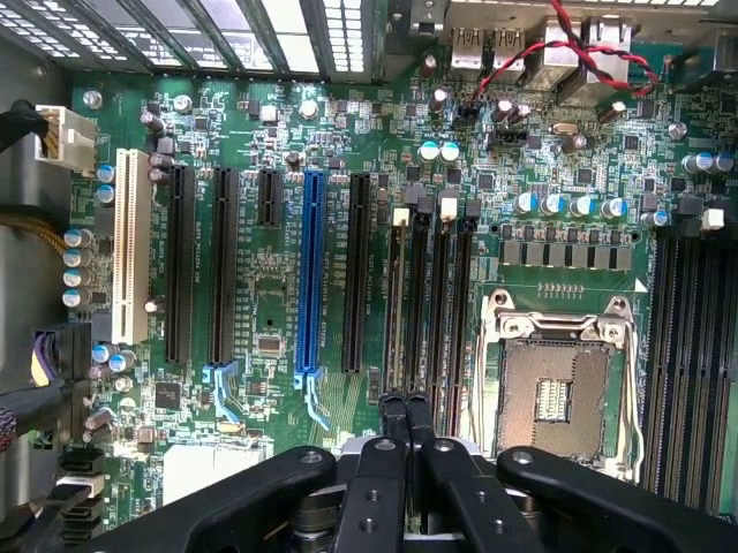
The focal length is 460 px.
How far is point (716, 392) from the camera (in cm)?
21.0
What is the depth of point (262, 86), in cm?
20.8
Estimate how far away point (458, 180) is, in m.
0.209
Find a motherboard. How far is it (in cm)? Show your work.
Pixel: (306, 250)
Edges: (67, 302), (655, 261)
Apparent span = sqrt((655 - 67)^2 + (302 - 261)^2) = 589 px
Real span ≈ 27.1 cm
Depth = focal length * real span / apparent span = 460 * 27.1 / 589 = 21.2 cm
